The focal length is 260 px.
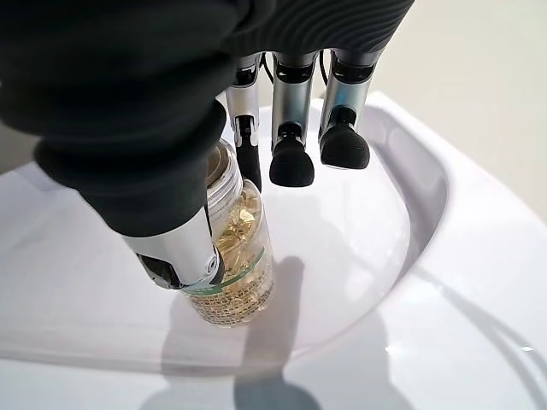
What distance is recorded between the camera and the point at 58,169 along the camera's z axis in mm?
46

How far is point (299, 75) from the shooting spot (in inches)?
4.46

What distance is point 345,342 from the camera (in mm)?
113

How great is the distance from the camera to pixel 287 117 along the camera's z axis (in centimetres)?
12.8

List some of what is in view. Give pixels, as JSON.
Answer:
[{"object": "bottle", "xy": [235, 256]}]

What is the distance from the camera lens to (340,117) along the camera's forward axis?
0.121 m

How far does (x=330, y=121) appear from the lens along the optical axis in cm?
12.4

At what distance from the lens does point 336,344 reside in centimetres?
11.3

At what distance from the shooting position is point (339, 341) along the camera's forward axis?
11.4cm
